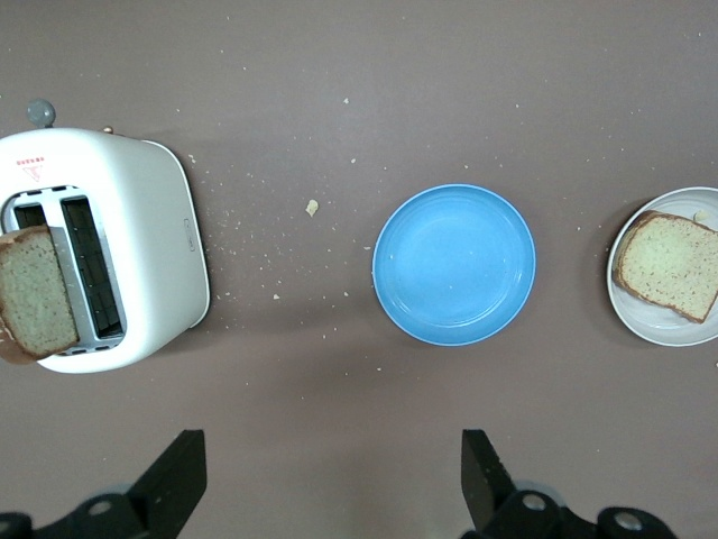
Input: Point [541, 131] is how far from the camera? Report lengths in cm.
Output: Roughly 52.4 cm.
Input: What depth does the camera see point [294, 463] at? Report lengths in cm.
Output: 59.9 cm.
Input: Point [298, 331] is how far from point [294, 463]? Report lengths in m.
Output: It comes to 0.190 m.
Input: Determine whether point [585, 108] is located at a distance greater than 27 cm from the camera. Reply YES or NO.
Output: YES
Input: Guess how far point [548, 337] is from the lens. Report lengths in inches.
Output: 22.4 in or so.
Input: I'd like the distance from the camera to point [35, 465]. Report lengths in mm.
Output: It's about 596 mm away.
